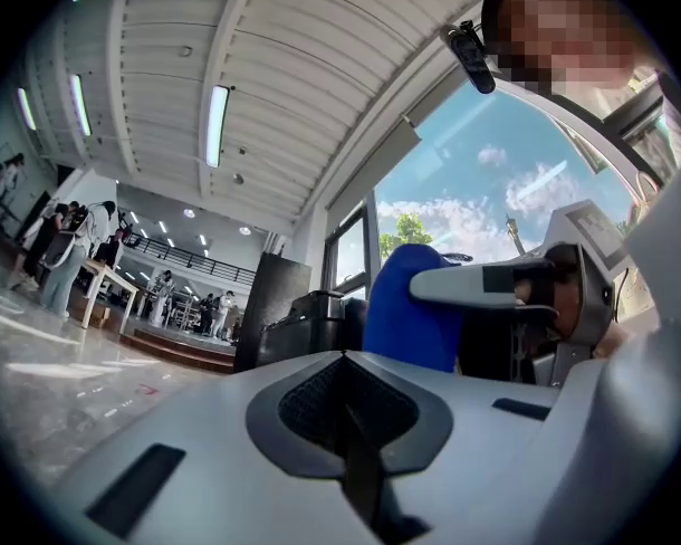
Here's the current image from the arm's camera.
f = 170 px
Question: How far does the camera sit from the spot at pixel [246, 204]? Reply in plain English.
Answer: I'd estimate 10.4 feet.

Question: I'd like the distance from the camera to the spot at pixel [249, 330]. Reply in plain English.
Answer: 3.2 feet from the camera.

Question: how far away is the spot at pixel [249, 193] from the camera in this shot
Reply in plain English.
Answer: 9.5 feet or so.

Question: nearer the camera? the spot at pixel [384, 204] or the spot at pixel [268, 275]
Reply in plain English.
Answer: the spot at pixel [268, 275]

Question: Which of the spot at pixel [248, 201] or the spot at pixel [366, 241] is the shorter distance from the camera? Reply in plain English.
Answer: The closer one is the spot at pixel [366, 241].

